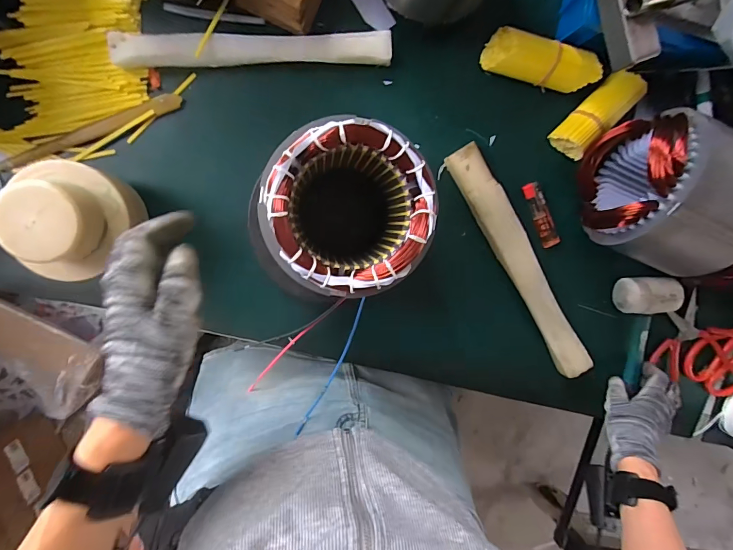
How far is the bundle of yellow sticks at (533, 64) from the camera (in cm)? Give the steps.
Edge pixels: (484, 44), (600, 79)
True span ≈ 14.3 cm
Span in pixels = sqrt((600 - 484)^2 + (79 - 44)^2) = 121 px
Focal length ≈ 390 px
Distance from the camera = focal length * true span / span in pixels = 390 * 14.3 / 121 = 46.1 cm
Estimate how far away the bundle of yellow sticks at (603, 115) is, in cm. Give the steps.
Edge pixels: (558, 151), (638, 75)
True span ≈ 13.5 cm
Span in pixels = sqrt((638 - 558)^2 + (151 - 75)^2) = 110 px
Distance from the camera = focal length * true span / span in pixels = 390 * 13.5 / 110 = 47.9 cm
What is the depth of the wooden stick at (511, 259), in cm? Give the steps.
Edge pixels: (459, 150), (583, 374)
True span ≈ 32.8 cm
Span in pixels = sqrt((583 - 459)^2 + (374 - 150)^2) = 256 px
Distance from the camera = focal length * true span / span in pixels = 390 * 32.8 / 256 = 50.0 cm
